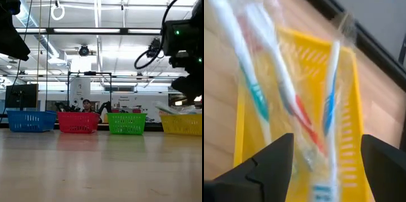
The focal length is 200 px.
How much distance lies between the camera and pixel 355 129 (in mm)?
185

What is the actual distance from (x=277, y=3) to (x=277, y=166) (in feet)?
0.765

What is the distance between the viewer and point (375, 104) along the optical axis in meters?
0.292

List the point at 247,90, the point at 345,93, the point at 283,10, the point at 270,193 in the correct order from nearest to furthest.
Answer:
the point at 270,193 → the point at 247,90 → the point at 345,93 → the point at 283,10

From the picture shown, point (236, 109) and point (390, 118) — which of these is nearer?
point (236, 109)

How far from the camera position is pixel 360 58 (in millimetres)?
304

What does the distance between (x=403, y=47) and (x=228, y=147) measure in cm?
224.3

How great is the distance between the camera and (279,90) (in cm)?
15.7

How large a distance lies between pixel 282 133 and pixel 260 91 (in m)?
0.036

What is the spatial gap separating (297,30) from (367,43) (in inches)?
4.38

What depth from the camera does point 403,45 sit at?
6.779 ft

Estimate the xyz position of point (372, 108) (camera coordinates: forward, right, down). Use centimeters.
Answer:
(28.7, 9.8, 1.0)

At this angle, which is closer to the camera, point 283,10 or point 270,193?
point 270,193

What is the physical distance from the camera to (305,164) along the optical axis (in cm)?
15.7

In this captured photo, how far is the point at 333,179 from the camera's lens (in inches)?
6.16

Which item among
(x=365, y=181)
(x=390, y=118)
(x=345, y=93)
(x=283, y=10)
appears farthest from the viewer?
(x=390, y=118)

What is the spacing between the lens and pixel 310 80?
0.217 metres

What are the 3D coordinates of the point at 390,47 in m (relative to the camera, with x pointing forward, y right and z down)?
(1.935, 0.831, -0.515)

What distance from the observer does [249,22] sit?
147mm

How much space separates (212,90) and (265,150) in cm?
12.8

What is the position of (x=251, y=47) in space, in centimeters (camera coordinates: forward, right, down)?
(15.0, -3.9, -3.9)

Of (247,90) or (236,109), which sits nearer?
(247,90)

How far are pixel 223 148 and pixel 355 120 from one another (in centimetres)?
12.2
